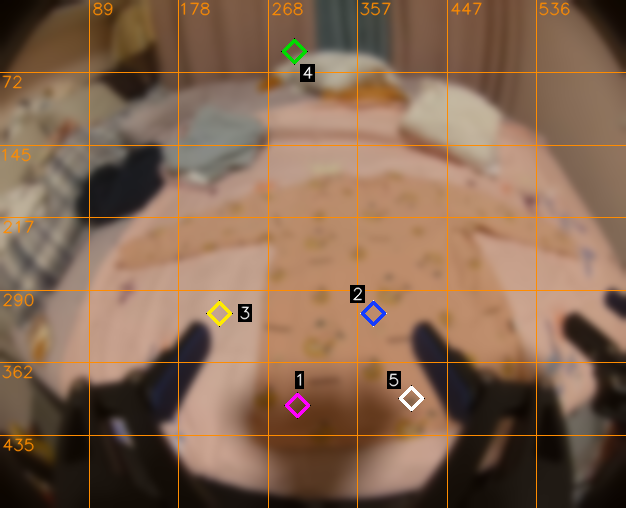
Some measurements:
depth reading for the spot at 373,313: 0.287m
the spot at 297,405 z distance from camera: 0.221m
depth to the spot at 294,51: 0.959m
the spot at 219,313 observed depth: 0.303m
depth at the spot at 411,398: 0.212m
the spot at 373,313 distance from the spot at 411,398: 0.117m
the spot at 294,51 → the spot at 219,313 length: 1.364m
